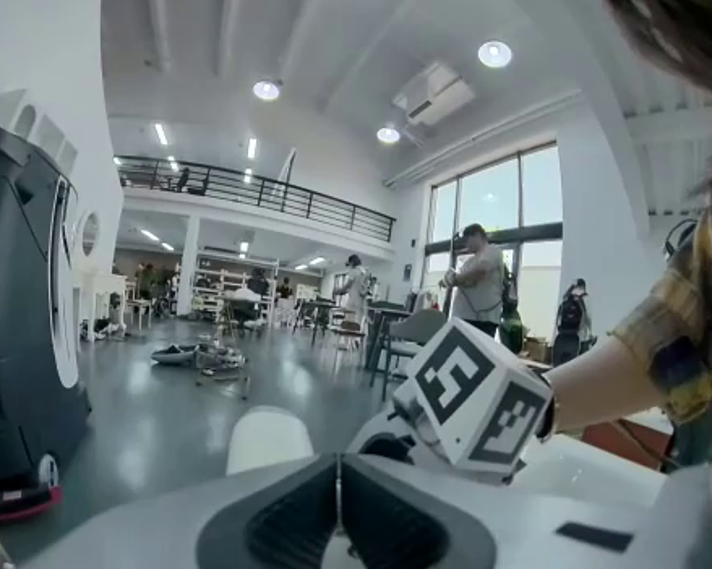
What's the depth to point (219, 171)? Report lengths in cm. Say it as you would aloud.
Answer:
Four hundred seventy-four centimetres.
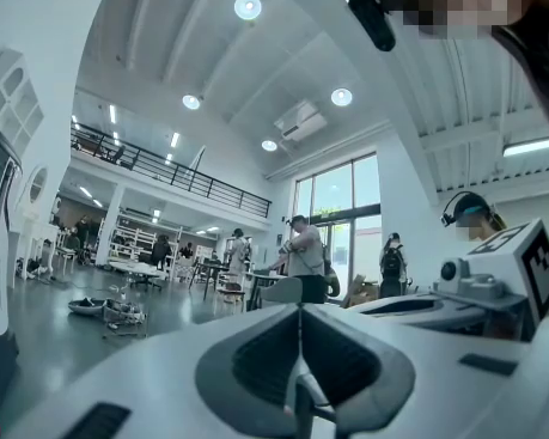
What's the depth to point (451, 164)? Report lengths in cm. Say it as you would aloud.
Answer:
One hundred eighty-one centimetres.
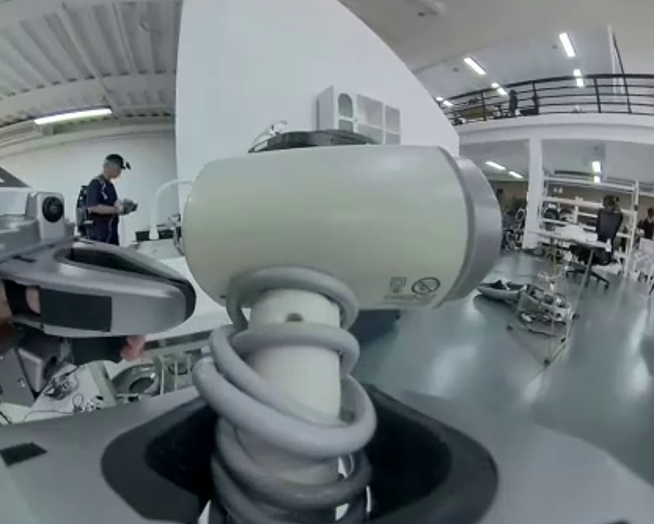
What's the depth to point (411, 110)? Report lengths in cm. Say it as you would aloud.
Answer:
Two hundred fifty-eight centimetres.
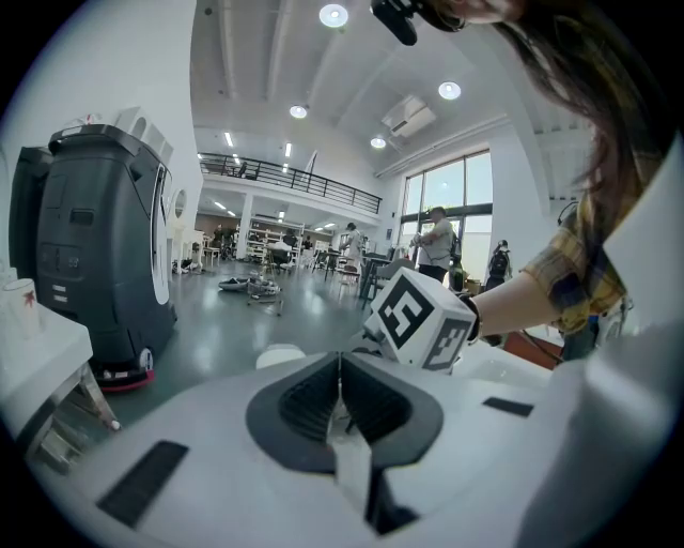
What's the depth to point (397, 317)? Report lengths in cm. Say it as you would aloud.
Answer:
Fifteen centimetres.
